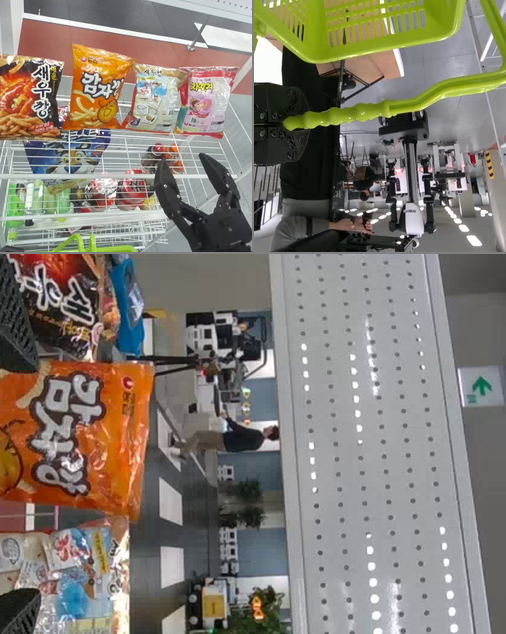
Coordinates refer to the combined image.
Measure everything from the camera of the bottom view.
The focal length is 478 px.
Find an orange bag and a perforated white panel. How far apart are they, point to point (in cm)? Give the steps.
Orange bag: at (13, 434), depth ≈ 43.8 cm
Perforated white panel: at (386, 495), depth ≈ 48.5 cm
Gap across the image ≈ 36.5 cm
Depth gap = 48.5 - 43.8 = 4.7 cm
Total distance = √(gap across the image² + depth gap²) = √(36.5² + 4.7²) = 36.8 cm
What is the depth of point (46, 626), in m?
0.418
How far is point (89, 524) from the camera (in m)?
0.470
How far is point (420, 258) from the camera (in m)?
0.533
